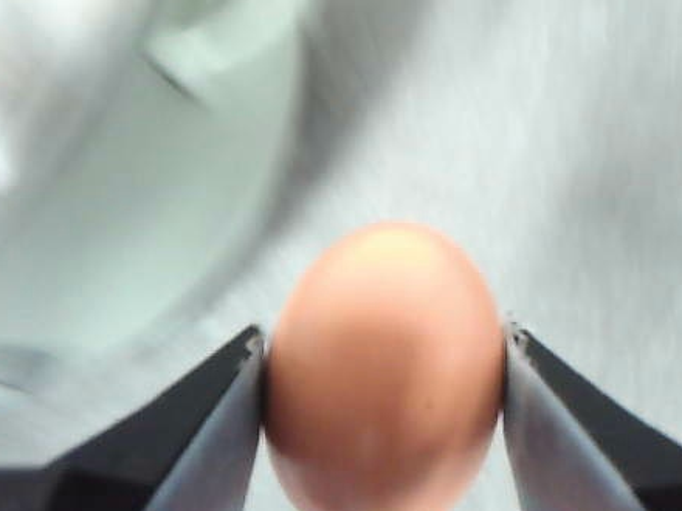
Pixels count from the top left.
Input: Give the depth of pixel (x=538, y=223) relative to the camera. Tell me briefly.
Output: The distance from the camera to pixel (x=538, y=223) is 26.9 cm.
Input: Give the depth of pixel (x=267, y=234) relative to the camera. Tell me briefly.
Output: The distance from the camera to pixel (x=267, y=234) is 29.4 cm.
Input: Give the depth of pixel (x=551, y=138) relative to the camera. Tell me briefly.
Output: The distance from the camera to pixel (x=551, y=138) is 27.2 cm.
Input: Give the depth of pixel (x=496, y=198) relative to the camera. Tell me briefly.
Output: The distance from the camera to pixel (x=496, y=198) is 27.4 cm.
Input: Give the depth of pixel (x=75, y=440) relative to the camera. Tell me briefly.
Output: The distance from the camera to pixel (x=75, y=440) is 30.1 cm.
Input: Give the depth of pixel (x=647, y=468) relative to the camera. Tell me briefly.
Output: The distance from the camera to pixel (x=647, y=468) is 8.3 cm.
